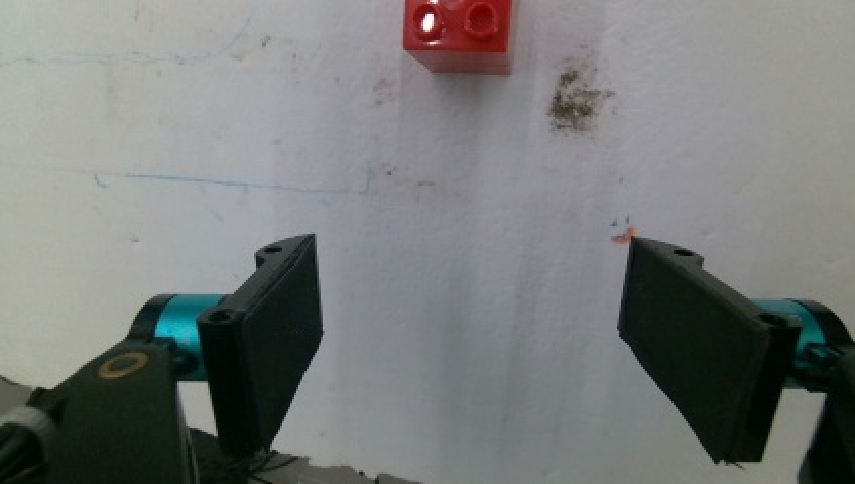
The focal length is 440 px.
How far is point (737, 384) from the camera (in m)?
0.07
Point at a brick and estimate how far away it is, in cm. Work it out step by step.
Pixel: (458, 33)
Endpoints: (404, 37), (509, 37)
Span in the image = 509 - 404 = 105 px
Actual span ≈ 3.0 cm
Distance = focal length * actual span / span in the image = 440 * 3.0 / 105 = 12.6 cm
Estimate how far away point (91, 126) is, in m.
0.20
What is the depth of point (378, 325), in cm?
19.1
